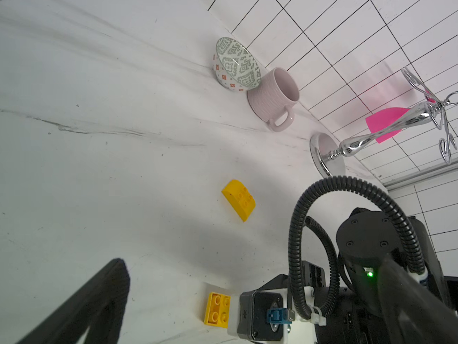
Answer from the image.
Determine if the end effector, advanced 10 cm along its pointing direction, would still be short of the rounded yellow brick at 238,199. yes
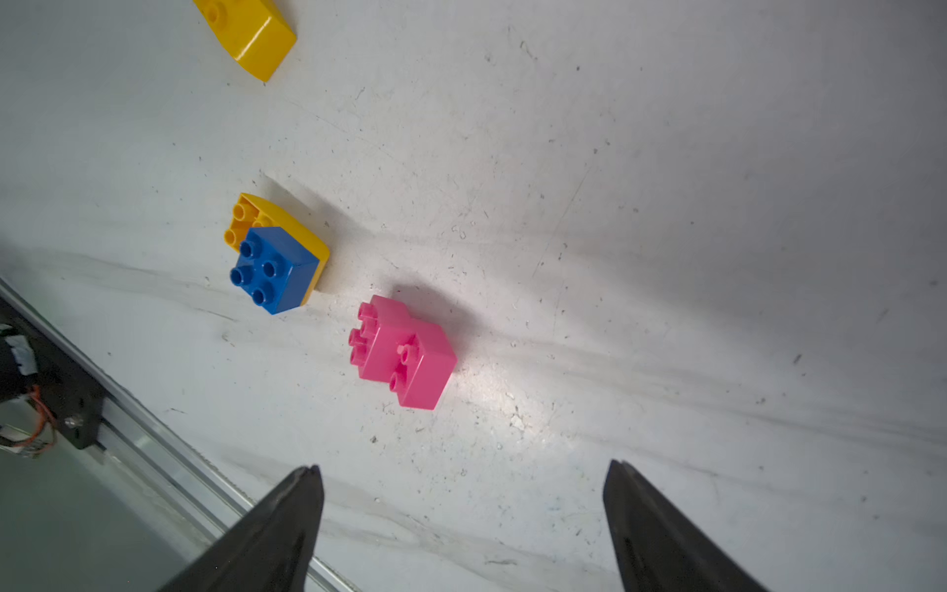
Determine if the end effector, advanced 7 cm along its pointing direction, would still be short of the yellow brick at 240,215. yes
